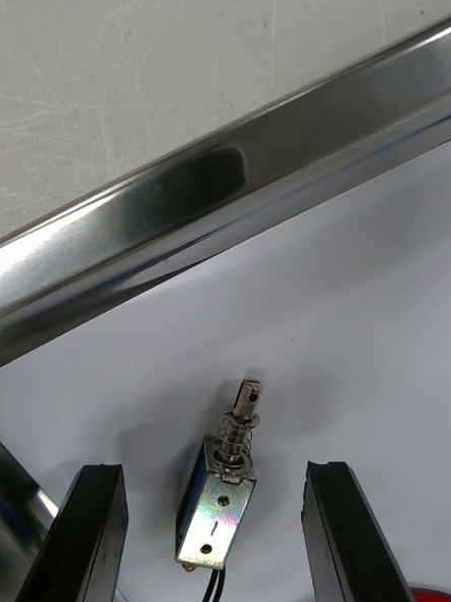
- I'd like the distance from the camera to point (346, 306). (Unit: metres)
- 0.11 m.
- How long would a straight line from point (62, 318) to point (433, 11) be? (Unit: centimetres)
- 12 cm.
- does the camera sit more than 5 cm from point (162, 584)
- Yes.
